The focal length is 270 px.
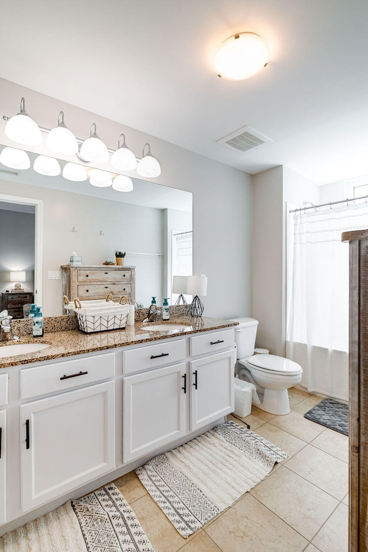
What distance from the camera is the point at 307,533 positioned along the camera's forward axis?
1314 millimetres

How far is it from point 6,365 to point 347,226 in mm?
2983

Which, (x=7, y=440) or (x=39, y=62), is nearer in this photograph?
(x=7, y=440)

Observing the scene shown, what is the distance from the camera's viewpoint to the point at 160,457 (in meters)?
1.83

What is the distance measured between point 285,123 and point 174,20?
47.4 inches

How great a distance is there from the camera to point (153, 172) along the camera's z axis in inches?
81.5

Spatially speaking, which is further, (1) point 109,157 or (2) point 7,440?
(1) point 109,157

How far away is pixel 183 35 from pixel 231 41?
0.81 feet

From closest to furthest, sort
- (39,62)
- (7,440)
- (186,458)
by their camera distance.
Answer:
1. (7,440)
2. (39,62)
3. (186,458)

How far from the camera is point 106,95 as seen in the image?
1.78 meters

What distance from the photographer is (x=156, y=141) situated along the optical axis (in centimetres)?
233

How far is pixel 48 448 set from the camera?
4.33ft

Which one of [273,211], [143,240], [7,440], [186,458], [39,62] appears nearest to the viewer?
[7,440]

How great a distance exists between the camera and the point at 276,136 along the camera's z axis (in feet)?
7.62

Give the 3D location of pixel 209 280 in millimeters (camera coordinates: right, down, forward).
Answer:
(267, 45, 2779)

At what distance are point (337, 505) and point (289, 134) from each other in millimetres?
2619

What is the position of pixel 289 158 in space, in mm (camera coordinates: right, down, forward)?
(1099, -1219, 2771)

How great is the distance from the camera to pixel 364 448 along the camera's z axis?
0.77 m

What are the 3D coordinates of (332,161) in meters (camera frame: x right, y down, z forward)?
(1.57, -1.21, 2.82)

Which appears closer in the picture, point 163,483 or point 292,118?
point 163,483

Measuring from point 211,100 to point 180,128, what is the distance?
407 mm

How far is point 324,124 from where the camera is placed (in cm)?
212

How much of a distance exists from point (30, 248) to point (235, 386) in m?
2.00
